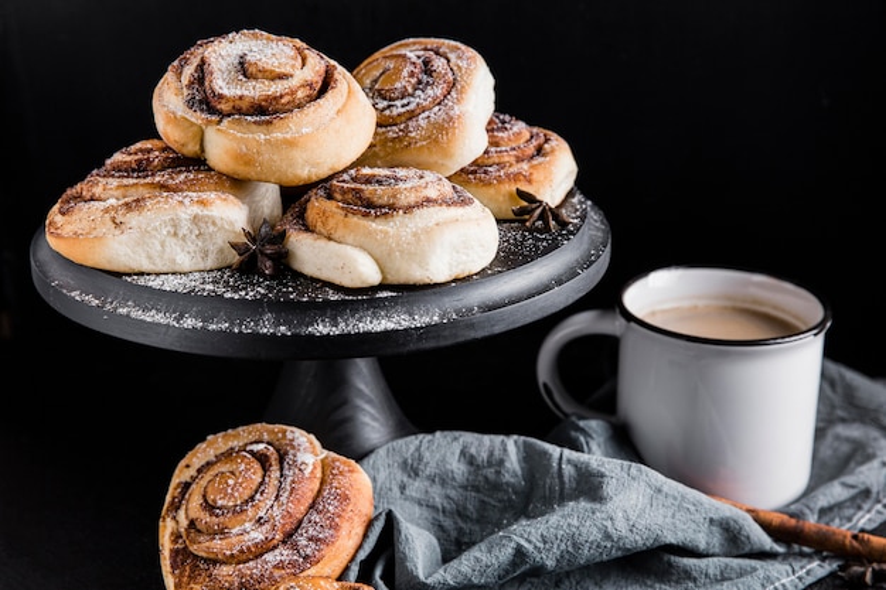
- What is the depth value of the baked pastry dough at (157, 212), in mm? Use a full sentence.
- As far as I can tell, the baked pastry dough at (157, 212) is 718 millimetres from the camera.
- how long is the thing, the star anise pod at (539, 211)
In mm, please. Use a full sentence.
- From one end to the other, the star anise pod at (539, 211) is roughly 26 millimetres.
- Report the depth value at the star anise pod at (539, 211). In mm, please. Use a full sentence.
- The camera is separated from the star anise pod at (539, 211) by 767 millimetres.
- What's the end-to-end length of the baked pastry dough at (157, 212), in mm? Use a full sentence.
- The maximum extent of the baked pastry dough at (157, 212) is roughly 99 millimetres.
